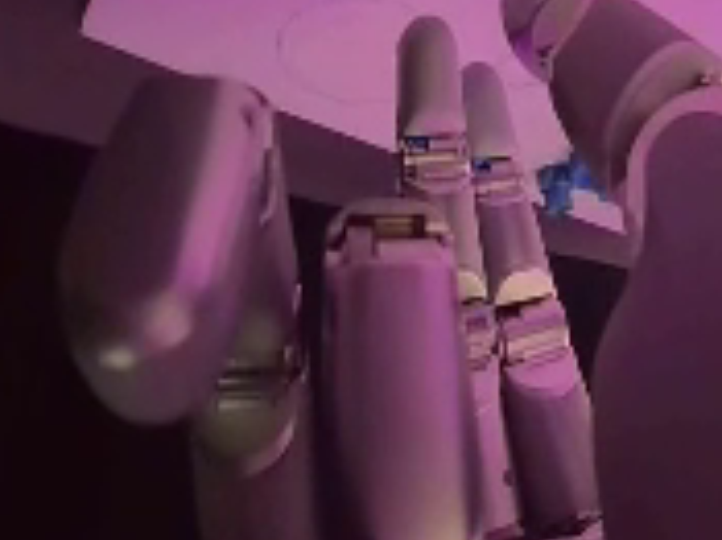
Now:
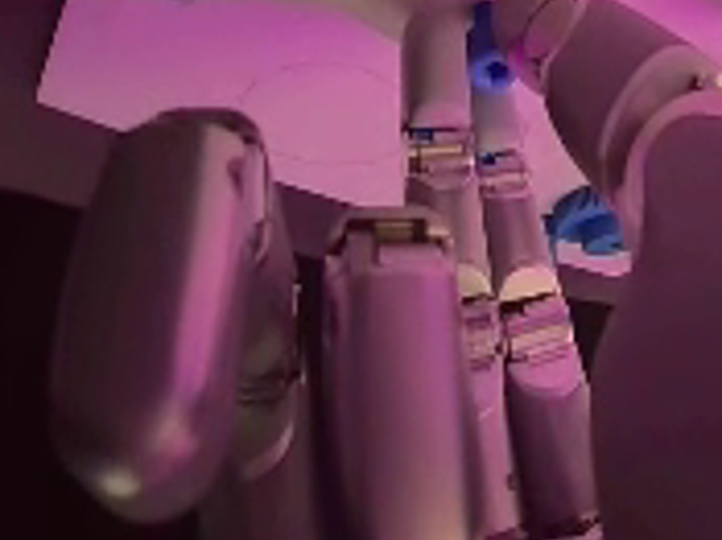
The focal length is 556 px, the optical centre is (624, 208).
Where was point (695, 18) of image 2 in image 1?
out of view
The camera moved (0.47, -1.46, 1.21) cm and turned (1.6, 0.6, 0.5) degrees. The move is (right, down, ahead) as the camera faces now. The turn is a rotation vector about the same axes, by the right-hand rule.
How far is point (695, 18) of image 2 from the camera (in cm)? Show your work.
Match in image 1: out of view, so can't triangulate
Depth by eye ~ 16.4 cm
